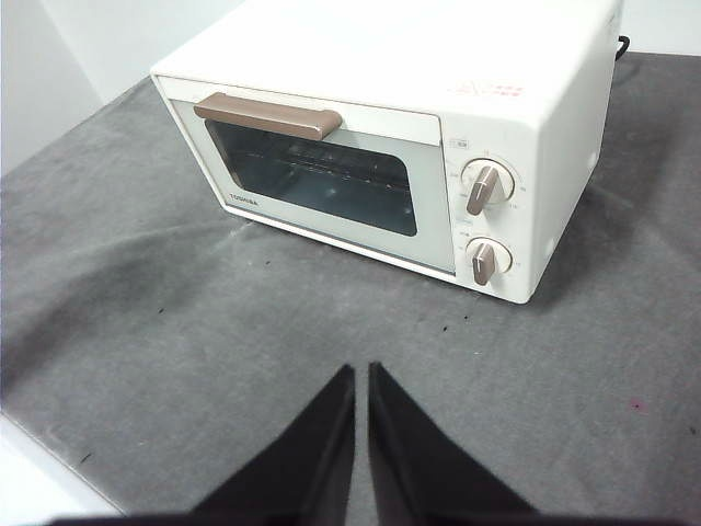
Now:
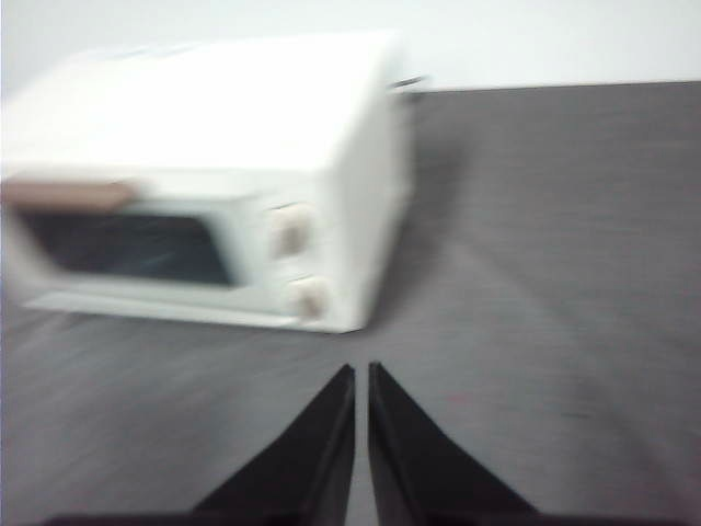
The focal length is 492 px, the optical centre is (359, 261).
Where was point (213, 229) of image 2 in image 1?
[404, 171]
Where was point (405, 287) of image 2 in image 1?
[588, 269]
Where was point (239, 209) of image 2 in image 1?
[434, 155]
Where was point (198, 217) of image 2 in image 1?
[393, 156]
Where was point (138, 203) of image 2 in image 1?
[341, 133]
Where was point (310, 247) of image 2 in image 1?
[500, 208]
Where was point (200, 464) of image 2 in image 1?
hidden
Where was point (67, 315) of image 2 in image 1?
[256, 224]
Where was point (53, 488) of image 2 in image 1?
[222, 375]
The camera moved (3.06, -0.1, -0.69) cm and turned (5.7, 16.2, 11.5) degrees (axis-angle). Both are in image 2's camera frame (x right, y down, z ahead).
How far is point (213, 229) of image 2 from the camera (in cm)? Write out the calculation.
Match in image 1: (404, 171)
Lens distortion: small
With the camera's turn undone = (404, 171) rotated by (-5.7, -16.2, -11.5) degrees = (251, 227)
Disparity in x = 251 - 213 = 38 px
Pixels from centre = 251 - 359 = -108 px
Depth = (focal length · move right - pixels from centre · move ahead) / disparity = (492 · 3.06 - (-108) · (-0.69)) / 38 = (1505.52 - 74.52) / 38 = 1431 / 38 = 37.7 cm
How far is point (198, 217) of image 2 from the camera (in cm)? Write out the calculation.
Match in image 1: (393, 156)
Lens distortion: small
With the camera's turn undone = (393, 156) rotated by (-5.7, -16.2, -11.5) degrees = (236, 214)
Disparity in x = 236 - 198 = 38 px
Pixels from centre = 236 - 359 = -123 px
Depth = (focal length · move right - pixels from centre · move ahead) / disparity = (492 · 3.06 - (-123) · (-0.69)) / 38 = (1505.52 - 84.87) / 38 = 1420.65 / 38 = 37.4 cm
